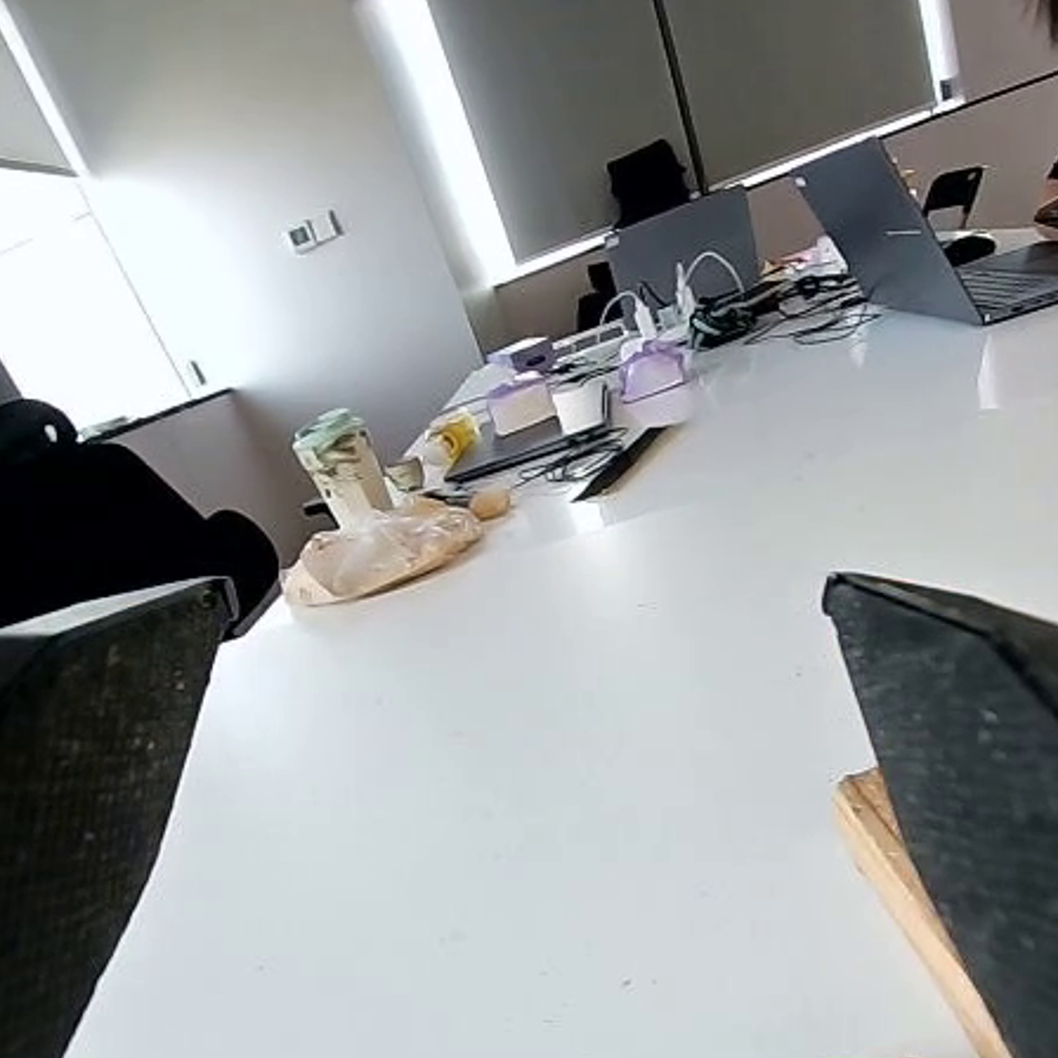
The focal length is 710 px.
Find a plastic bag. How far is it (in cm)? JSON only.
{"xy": [405, 544], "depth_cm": 71.4}
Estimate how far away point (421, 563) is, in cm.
69.7
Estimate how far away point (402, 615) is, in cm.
62.6
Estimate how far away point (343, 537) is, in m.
0.739
